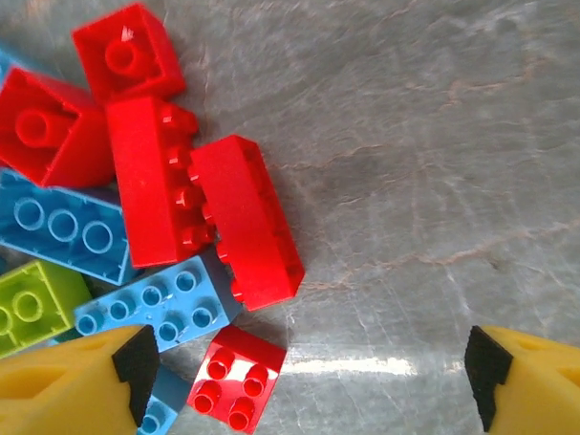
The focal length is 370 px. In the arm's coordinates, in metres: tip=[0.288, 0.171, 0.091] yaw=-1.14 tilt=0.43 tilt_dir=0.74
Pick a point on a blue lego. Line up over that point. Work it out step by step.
Blue lego: pixel (185, 300)
Where the gripper would land: (333, 273)
Gap right in the image ≈ -0.060 m
Gap up in the image ≈ -0.008 m
Image right, in the arm's axes = (cos(yaw), sin(yaw)) = (cos(-1.14), sin(-1.14)) = (0.418, -0.909)
Image up, in the arm's axes = (-sin(yaw), cos(yaw)) = (0.909, 0.418)
Move = gap right × image right + gap up × image up = -0.060 × (0.418, -0.909) + (-0.008) × (0.909, 0.418) = (-0.032, 0.051) m
Target = tip + move = (0.288, 0.171) + (-0.032, 0.051) = (0.256, 0.222) m
Distance to move = √((-0.032)² + 0.051²) = 0.060 m
Lined up before the move (within 0.02 m)? 0.060 ≥ 0.02, so no
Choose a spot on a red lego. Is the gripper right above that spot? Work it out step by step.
Red lego: pixel (239, 373)
Where the gripper would land: (333, 273)
Gap right in the image ≈ -0.038 m
Gap up in the image ≈ -0.039 m
Image right, in the arm's axes = (cos(yaw), sin(yaw)) = (cos(-1.14), sin(-1.14)) = (0.418, -0.909)
Image up, in the arm's axes = (-sin(yaw), cos(yaw)) = (0.909, 0.418)
Move = gap right × image right + gap up × image up = -0.038 × (0.418, -0.909) + (-0.039) × (0.909, 0.418) = (-0.051, 0.018) m
Target = tip + move = (0.288, 0.171) + (-0.051, 0.018) = (0.237, 0.189) m
Distance to move = √((-0.051)² + 0.018²) = 0.054 m
Lined up (within 0.02 m)? 0.054 ≥ 0.02, so no
